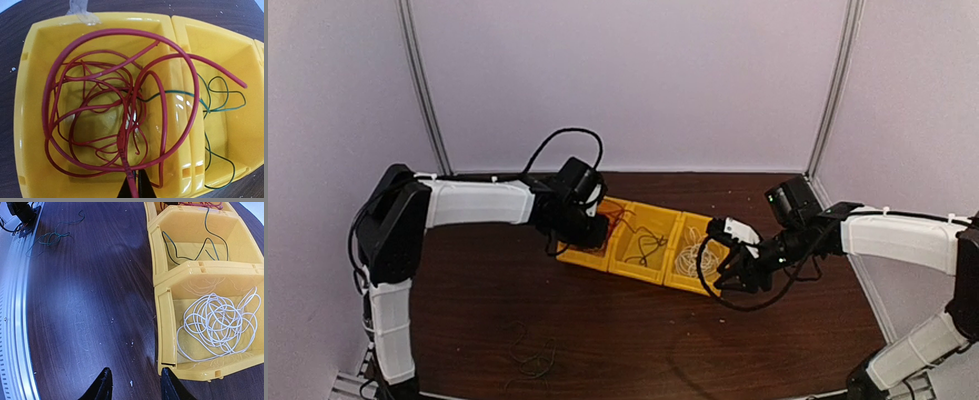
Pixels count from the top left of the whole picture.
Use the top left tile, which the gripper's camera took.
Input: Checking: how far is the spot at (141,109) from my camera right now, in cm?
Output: About 14 centimetres.
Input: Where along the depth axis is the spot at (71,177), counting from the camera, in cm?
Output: Depth: 14 centimetres.
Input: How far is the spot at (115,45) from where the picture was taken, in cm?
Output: I'd estimate 12 centimetres.
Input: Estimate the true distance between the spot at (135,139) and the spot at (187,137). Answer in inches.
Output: My estimate is 3 inches.
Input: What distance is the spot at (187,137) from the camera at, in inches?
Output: It's roughly 3 inches from the lens.
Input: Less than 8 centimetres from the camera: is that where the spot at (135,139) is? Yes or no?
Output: No.
